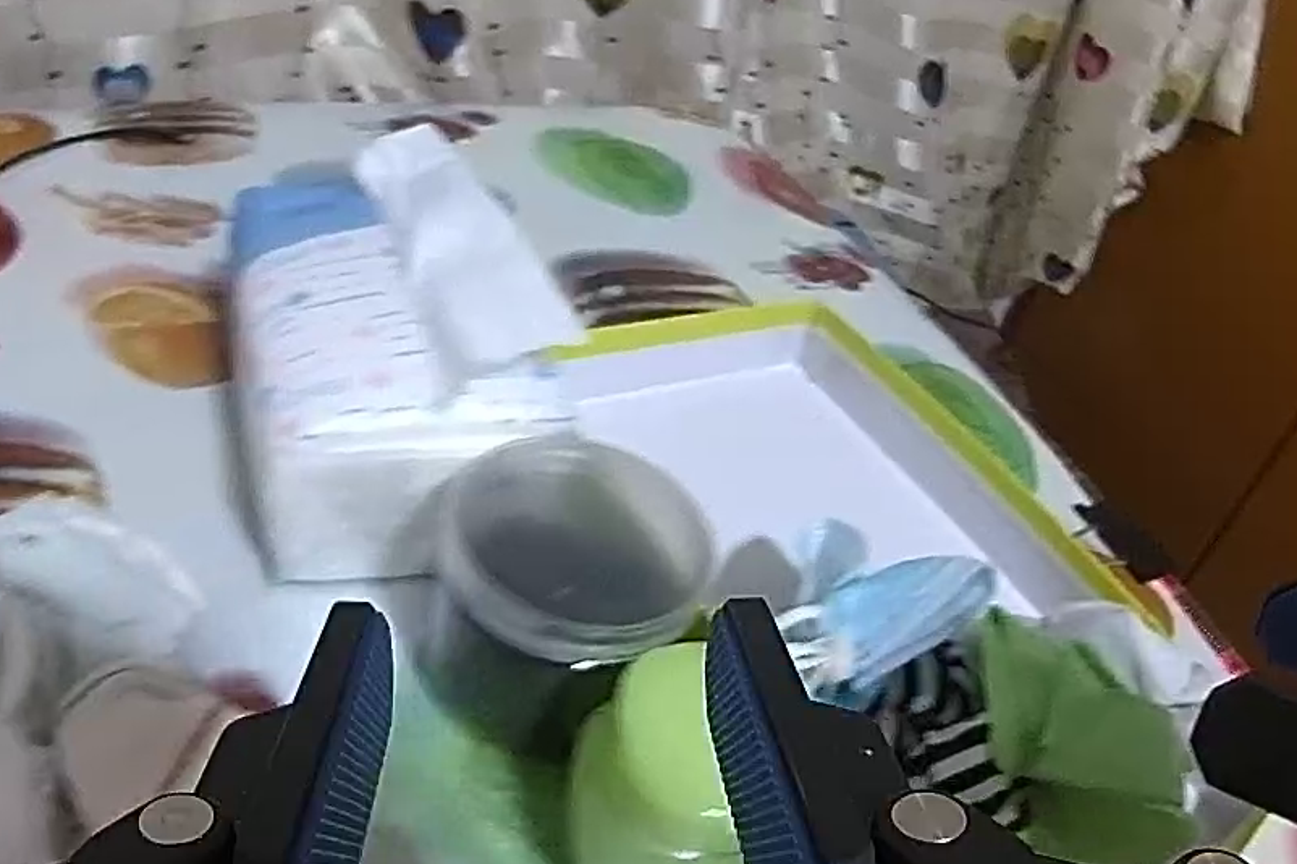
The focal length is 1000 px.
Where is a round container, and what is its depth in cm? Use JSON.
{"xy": [576, 559], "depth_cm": 24.1}
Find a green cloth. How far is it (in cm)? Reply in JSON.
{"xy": [1097, 764], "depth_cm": 22.6}
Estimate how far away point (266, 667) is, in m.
0.263
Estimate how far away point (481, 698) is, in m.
0.251
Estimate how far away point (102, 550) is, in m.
0.227
